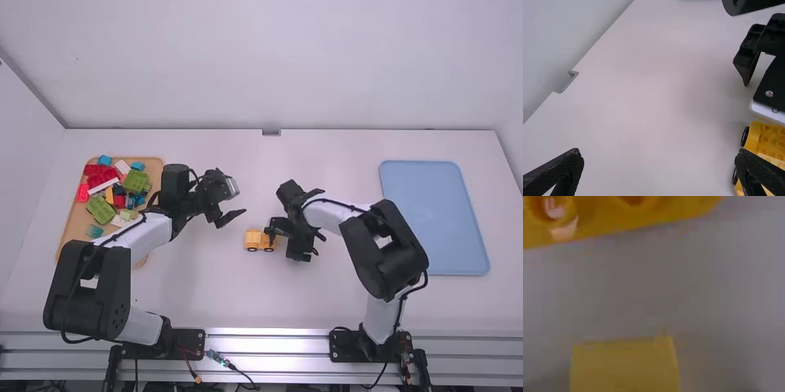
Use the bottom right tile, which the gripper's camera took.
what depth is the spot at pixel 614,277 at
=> 7.5 centimetres
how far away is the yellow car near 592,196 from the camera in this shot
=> 4.8 centimetres
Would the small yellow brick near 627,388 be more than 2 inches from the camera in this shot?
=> yes
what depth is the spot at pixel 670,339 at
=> 8.2 centimetres
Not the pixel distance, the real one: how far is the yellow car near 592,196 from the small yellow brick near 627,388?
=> 4.8 centimetres
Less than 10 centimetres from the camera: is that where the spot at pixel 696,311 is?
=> yes
